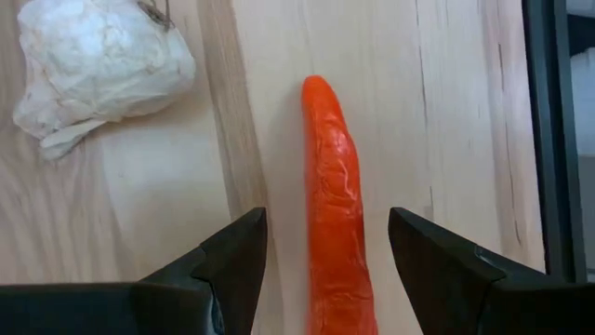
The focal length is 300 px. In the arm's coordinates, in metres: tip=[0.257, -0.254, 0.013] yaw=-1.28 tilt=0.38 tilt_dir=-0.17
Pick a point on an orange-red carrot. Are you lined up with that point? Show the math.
Orange-red carrot: at (334, 214)
Going straight down, the gripper lands at: (328, 222)
Gap right in the picture: about 0.000 m
Gap up in the picture: about 0.004 m
Picture right, in the arm's axes = (cos(yaw), sin(yaw)) = (cos(-1.28), sin(-1.28)) = (0.287, -0.958)
Picture up, in the arm's axes = (-sin(yaw), cos(yaw)) = (0.958, 0.287)
Move = gap right * picture right + gap up * picture up = 0.000 * (0.287, -0.958) + 0.004 * (0.958, 0.287) = (0.004, 0.001) m
Goal = tip + move = (0.257, -0.254) + (0.004, 0.001) = (0.261, -0.253) m
Length of the move = sqrt(0.004^2 + 0.001^2) = 0.004 m
Lined up (within 0.02 m)? 0.004 < 0.02, so yes
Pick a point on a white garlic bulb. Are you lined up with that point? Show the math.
White garlic bulb: at (94, 65)
Going straight down, the gripper lands at: (328, 222)
Gap right in the picture: about -0.068 m
Gap up in the picture: about 0.048 m
Picture right, in the arm's axes = (cos(yaw), sin(yaw)) = (cos(-1.28), sin(-1.28)) = (0.287, -0.958)
Picture up, in the arm's axes = (-sin(yaw), cos(yaw)) = (0.958, 0.287)
Move = gap right * picture right + gap up * picture up = -0.068 * (0.287, -0.958) + 0.048 * (0.958, 0.287) = (0.026, 0.079) m
Goal = tip + move = (0.257, -0.254) + (0.026, 0.079) = (0.283, -0.175) m
Length of the move = sqrt(0.026^2 + 0.079^2) = 0.083 m
Lined up (within 0.02 m)? 0.083 >= 0.02, so no
